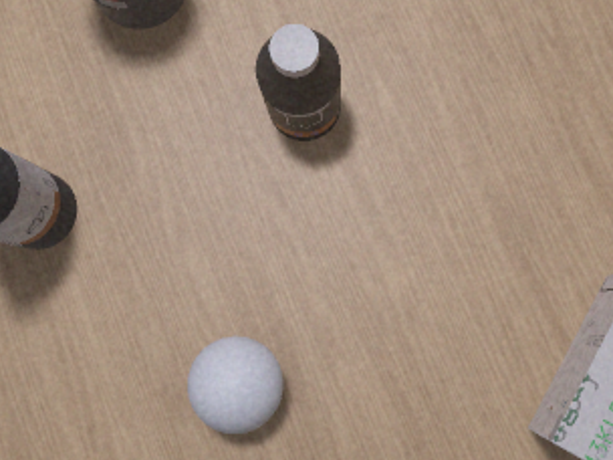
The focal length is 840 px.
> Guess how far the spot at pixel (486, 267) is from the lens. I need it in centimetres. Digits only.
62.3
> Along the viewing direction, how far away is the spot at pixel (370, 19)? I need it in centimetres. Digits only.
64.7
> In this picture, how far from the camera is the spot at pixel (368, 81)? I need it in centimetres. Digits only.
64.2
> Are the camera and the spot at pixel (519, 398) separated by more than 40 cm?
yes
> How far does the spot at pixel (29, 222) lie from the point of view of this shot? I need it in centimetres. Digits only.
56.1
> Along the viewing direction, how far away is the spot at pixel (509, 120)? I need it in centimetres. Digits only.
63.4
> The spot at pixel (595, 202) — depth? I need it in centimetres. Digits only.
62.4
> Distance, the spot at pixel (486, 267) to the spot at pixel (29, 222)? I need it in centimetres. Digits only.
32.7
